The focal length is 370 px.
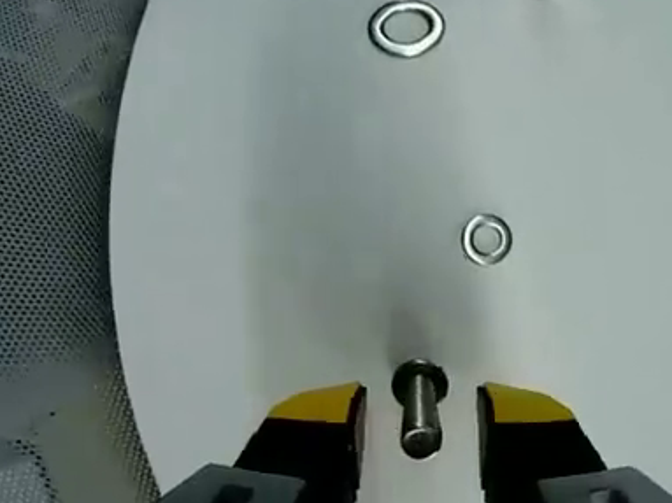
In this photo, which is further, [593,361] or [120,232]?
[120,232]

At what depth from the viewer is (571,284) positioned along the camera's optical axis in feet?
0.413

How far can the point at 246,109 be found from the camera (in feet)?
0.534

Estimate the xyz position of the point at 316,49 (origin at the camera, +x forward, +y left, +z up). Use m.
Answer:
(0.159, 0.013, 0.095)

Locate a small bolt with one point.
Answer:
(420, 409)

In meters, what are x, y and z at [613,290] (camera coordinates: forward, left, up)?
(0.122, -0.112, -0.018)

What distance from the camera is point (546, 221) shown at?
0.130 m

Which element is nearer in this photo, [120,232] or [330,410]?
[330,410]

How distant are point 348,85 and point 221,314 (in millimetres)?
114

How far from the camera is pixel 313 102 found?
0.156 m

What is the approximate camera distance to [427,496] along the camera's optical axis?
13.1 centimetres

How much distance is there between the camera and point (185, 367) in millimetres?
158

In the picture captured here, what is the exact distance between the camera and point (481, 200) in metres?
0.137

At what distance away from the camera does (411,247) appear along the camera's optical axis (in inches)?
5.55

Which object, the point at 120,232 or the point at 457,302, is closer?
the point at 457,302

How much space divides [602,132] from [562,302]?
8.0 cm

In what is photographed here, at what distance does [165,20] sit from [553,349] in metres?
0.279

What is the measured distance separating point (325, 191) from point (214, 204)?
2.05 inches

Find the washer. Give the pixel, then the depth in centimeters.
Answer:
[486,237], 13.5 centimeters
